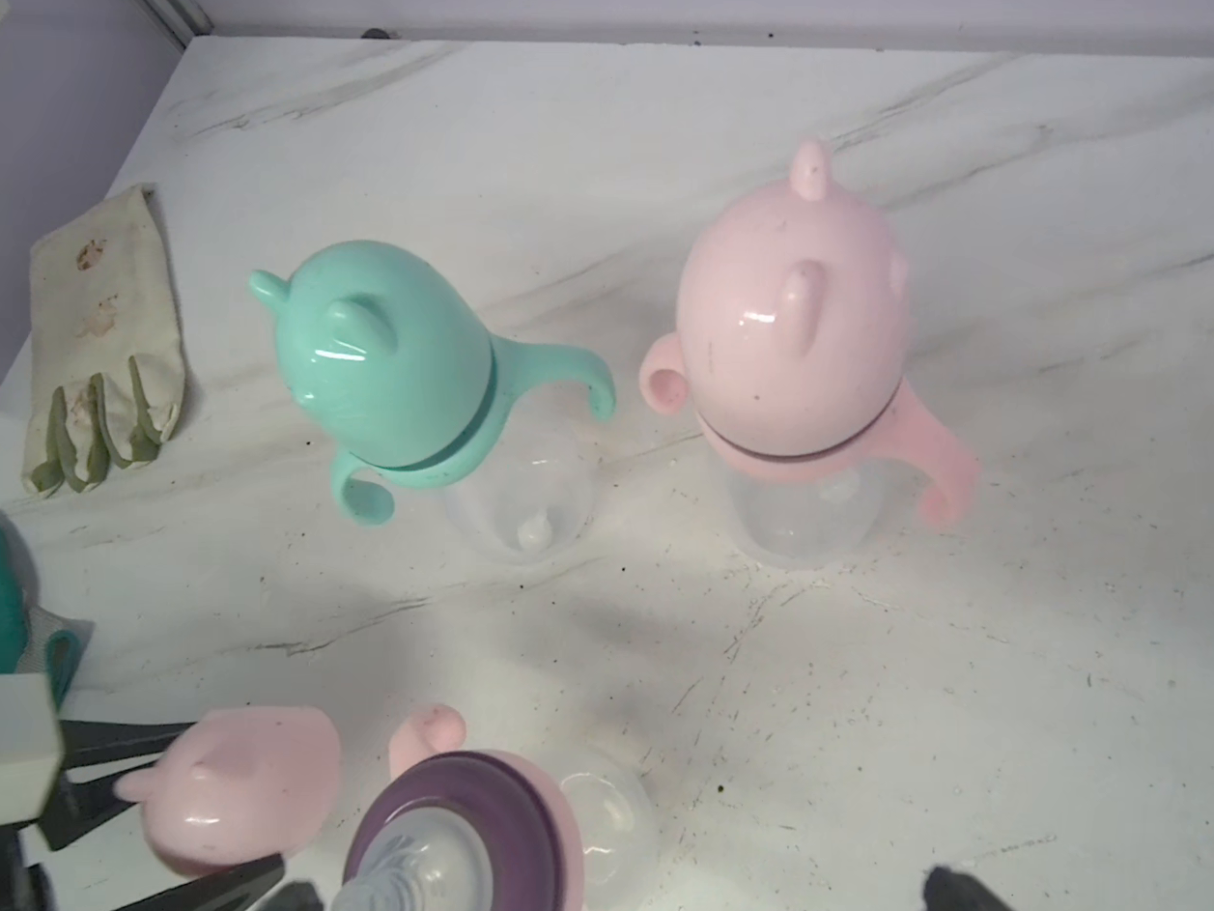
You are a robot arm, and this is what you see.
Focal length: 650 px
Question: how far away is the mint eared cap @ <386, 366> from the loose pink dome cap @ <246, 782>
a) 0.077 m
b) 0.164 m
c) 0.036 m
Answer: b)

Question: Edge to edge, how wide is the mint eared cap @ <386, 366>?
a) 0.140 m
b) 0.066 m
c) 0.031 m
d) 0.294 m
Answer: b)

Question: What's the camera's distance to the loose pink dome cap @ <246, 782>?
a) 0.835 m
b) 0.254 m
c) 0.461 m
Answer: b)

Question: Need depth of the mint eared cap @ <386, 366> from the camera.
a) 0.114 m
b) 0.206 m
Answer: b)

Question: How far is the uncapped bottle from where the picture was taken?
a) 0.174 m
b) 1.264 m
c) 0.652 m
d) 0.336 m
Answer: a)

